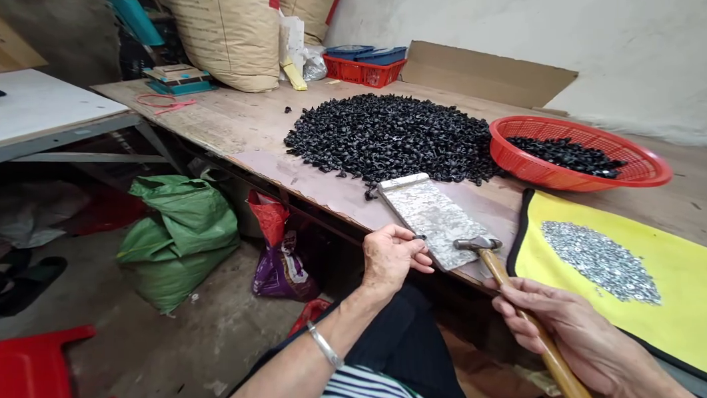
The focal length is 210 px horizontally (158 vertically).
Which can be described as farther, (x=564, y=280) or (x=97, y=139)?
(x=97, y=139)

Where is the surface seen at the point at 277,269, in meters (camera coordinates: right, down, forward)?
(-0.280, 0.336, 0.795)

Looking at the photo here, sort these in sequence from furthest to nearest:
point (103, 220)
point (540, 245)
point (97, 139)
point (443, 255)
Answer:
point (103, 220)
point (97, 139)
point (540, 245)
point (443, 255)

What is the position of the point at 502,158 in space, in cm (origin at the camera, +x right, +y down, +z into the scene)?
(31.9, -11.6, 46.0)

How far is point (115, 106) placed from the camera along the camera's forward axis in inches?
21.05

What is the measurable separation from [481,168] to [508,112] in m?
0.546

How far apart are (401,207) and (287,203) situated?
281 millimetres

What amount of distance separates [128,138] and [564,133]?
180.0 cm

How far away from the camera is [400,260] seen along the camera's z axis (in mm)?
266

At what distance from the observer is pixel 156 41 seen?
0.525 m

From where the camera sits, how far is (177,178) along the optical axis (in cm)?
74.1

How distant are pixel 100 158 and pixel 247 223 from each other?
0.535 metres

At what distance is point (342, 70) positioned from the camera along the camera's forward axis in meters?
0.830

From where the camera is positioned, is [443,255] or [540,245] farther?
[540,245]

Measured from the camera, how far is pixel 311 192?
1.290 feet

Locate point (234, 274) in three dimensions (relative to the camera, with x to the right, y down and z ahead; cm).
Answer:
(-54.0, 44.0, 96.9)

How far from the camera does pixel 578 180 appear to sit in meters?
0.384

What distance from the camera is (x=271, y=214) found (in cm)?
52.7

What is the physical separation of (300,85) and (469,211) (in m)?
0.823

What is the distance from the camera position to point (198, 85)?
26.27 inches

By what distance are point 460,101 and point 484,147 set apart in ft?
1.565

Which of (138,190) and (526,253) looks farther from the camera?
(138,190)

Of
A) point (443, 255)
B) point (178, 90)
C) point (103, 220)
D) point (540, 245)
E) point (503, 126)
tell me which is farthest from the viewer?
point (103, 220)
